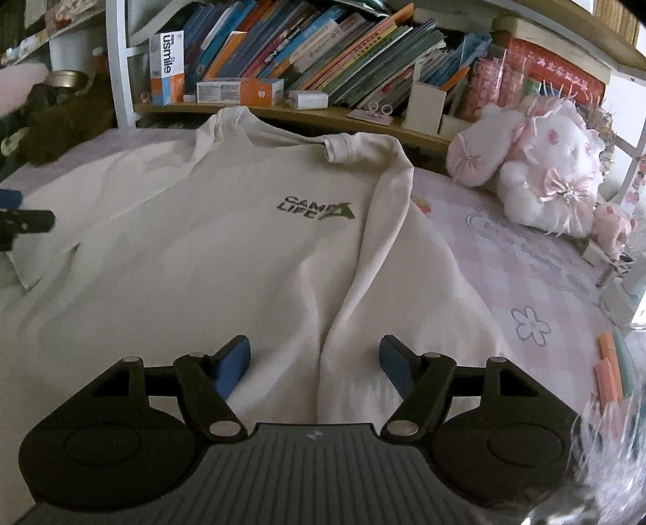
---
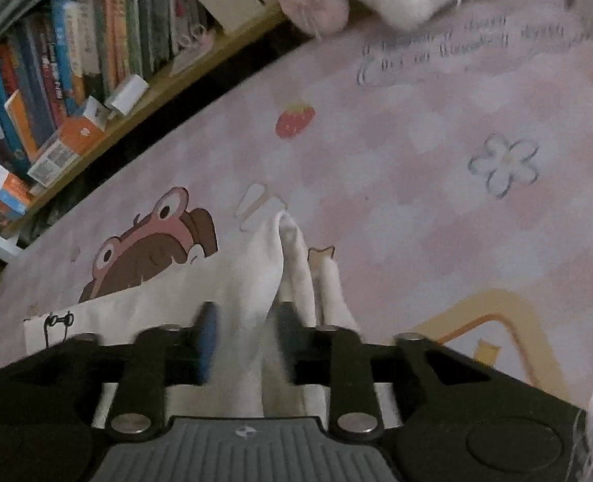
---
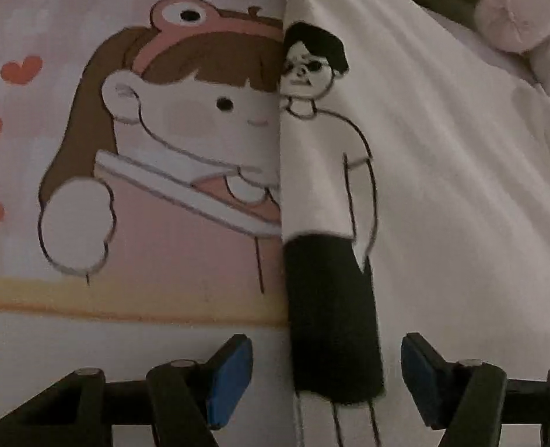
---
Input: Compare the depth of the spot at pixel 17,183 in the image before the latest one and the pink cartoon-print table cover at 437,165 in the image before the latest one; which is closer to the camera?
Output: pink cartoon-print table cover at 437,165 in the image before the latest one
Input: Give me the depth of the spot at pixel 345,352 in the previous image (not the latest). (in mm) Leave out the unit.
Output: 84
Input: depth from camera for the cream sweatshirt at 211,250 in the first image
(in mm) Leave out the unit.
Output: 228
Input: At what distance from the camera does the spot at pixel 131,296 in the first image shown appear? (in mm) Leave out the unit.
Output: 188
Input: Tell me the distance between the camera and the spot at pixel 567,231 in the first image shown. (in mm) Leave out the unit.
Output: 263
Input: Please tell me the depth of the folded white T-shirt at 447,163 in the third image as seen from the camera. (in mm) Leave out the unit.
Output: 227
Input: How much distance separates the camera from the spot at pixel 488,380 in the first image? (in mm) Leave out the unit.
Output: 70
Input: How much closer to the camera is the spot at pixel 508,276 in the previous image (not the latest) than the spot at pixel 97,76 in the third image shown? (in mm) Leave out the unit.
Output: 41
